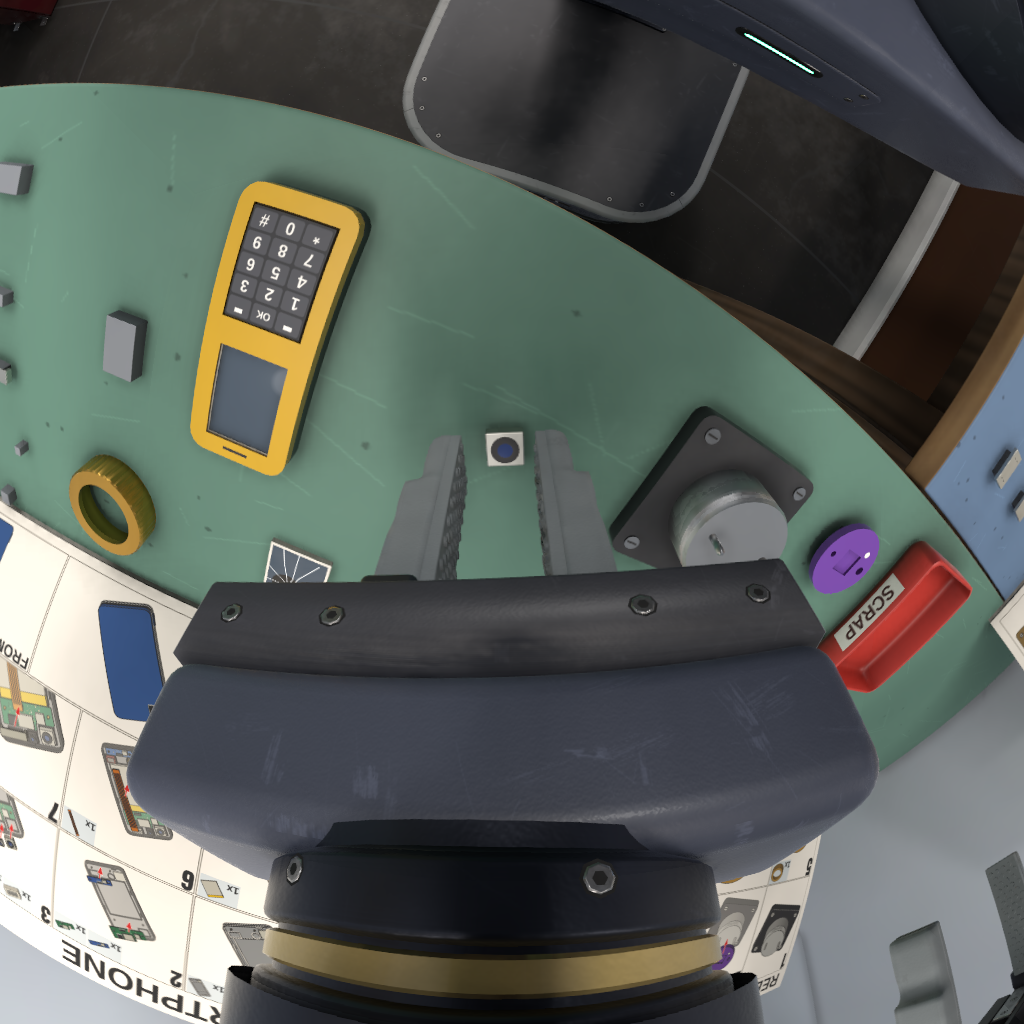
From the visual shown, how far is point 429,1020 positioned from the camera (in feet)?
0.070

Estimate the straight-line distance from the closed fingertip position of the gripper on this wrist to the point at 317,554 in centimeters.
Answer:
11.9

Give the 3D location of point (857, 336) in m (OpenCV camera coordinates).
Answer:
(0.821, -0.417, 0.852)

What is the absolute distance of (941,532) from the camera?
22.2cm

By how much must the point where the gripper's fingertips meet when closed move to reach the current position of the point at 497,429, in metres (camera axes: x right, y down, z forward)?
(-0.002, -0.014, 0.022)

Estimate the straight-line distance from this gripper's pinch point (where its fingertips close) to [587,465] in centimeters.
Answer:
4.9

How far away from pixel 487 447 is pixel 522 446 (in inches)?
0.55

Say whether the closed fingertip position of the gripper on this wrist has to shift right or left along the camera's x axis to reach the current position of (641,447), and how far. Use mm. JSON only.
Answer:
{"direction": "right", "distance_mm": 59}

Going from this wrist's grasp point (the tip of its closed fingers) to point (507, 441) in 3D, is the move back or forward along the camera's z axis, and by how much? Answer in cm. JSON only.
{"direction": "forward", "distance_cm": 2.0}

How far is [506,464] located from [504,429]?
0.015 m

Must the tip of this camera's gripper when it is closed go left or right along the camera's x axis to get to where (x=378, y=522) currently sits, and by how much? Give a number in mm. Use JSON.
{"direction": "left", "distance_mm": 58}

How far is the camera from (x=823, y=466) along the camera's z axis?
7.70 inches

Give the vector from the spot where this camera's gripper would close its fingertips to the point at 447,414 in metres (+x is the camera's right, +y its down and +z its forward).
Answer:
(-0.021, -0.020, 0.020)

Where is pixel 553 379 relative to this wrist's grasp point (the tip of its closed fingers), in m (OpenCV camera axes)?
(0.020, -0.032, 0.012)

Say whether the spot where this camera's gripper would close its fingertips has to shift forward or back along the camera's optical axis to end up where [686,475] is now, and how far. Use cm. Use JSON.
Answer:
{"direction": "forward", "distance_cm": 2.5}

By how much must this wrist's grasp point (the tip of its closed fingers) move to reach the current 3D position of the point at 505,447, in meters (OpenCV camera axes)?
(0.002, -0.007, 0.022)

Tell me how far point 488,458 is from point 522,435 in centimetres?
1.7

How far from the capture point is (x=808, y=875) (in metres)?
0.363

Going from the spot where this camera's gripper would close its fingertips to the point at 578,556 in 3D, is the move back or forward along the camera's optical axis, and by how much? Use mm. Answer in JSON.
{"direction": "back", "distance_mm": 62}

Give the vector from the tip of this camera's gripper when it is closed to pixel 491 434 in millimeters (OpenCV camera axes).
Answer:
(-4, -11, 19)
